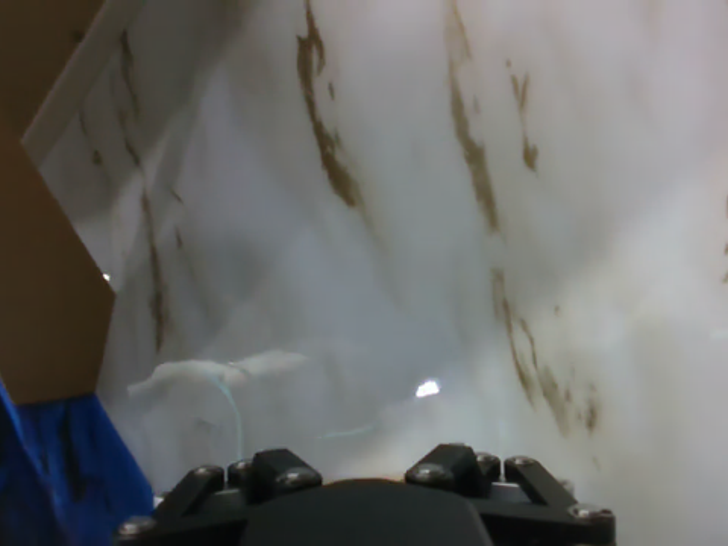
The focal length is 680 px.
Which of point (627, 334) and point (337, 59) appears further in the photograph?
point (337, 59)

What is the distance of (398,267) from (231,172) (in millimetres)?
118

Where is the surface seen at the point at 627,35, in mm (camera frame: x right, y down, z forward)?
(100, -90, 260)

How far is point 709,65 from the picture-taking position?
0.244m

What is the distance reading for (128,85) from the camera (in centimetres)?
41.9

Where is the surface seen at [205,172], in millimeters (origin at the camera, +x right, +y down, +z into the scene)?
(-89, -56, 385)

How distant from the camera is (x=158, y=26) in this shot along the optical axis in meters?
0.404

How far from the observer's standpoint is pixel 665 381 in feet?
0.831

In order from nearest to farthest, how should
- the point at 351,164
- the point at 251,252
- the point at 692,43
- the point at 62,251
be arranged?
the point at 692,43, the point at 351,164, the point at 251,252, the point at 62,251

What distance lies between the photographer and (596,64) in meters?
0.266

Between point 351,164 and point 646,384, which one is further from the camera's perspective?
point 351,164

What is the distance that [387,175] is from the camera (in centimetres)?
31.9

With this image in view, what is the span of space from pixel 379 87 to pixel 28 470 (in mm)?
306

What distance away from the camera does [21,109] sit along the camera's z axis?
0.420 meters

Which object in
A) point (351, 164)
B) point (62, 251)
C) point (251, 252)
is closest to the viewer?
point (351, 164)

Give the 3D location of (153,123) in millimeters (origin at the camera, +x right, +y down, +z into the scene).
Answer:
(-124, -88, 407)

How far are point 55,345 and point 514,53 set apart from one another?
0.996 feet

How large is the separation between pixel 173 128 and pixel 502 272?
0.716ft

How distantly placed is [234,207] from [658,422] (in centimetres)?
23.4

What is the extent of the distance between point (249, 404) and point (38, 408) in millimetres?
144

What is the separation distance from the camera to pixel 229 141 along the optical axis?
1.228 feet

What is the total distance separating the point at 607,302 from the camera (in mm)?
264

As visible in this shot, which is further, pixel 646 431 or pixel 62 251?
pixel 62 251
